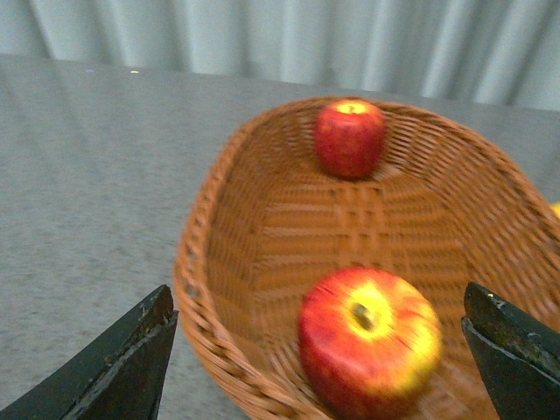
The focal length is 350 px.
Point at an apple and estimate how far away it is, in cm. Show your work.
Location: (370, 332)
Endpoints: (298, 343), (441, 343)
Apparent size = 441 - 298 = 143 px
Actual size ~ 6.4 cm
Distance from the camera = focal length * actual size / apparent size = 350 * 6.4 / 143 = 15.7 cm
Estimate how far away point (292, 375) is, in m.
0.199
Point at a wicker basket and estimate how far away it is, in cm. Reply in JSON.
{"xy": [448, 214], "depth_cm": 31.3}
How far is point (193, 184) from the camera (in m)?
0.374
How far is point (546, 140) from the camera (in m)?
0.489
